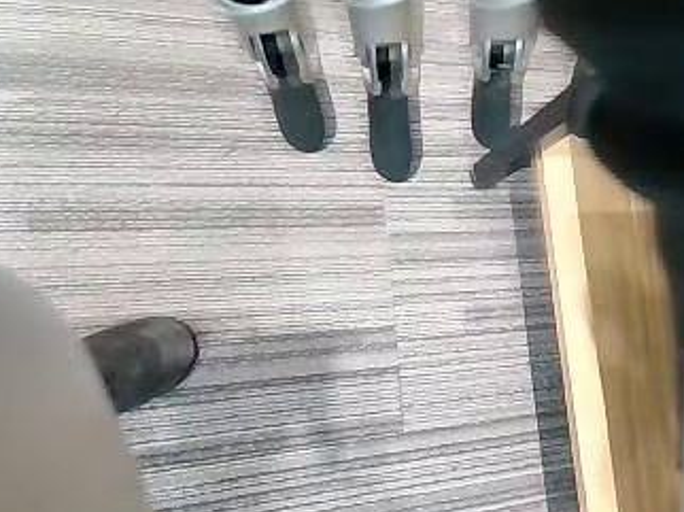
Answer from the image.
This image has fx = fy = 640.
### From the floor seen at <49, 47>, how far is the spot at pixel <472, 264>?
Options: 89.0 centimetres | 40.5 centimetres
40.5 centimetres

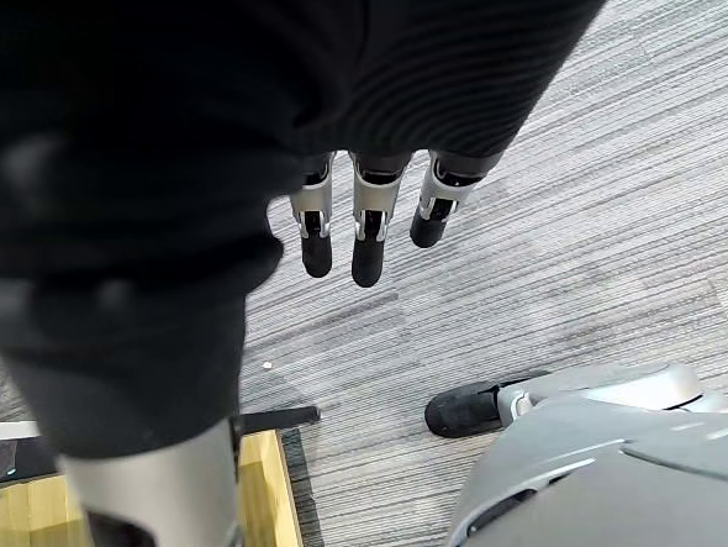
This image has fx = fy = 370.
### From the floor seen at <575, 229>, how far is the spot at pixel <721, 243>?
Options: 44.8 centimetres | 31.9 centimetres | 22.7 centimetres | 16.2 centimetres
16.2 centimetres

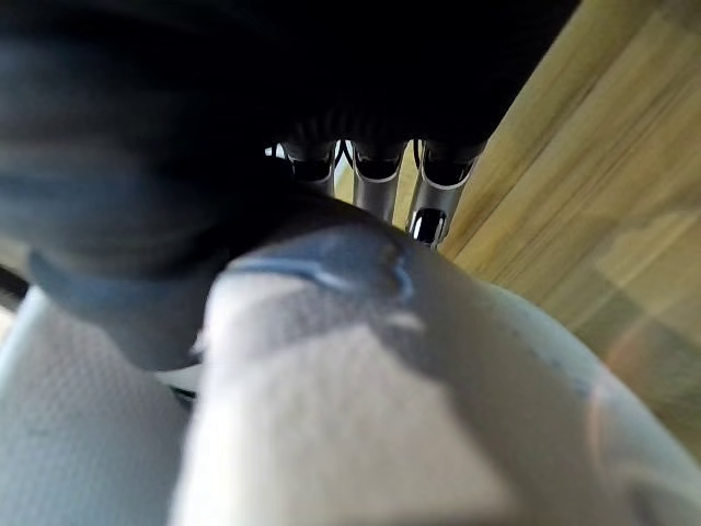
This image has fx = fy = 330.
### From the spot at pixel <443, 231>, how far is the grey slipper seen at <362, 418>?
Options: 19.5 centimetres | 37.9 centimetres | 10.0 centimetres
10.0 centimetres

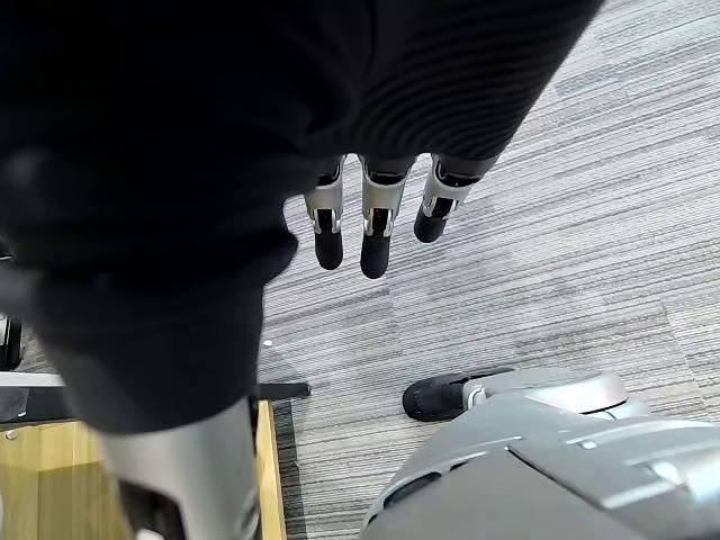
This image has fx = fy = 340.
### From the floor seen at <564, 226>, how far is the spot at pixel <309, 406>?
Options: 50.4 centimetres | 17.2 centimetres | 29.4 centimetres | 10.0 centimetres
50.4 centimetres

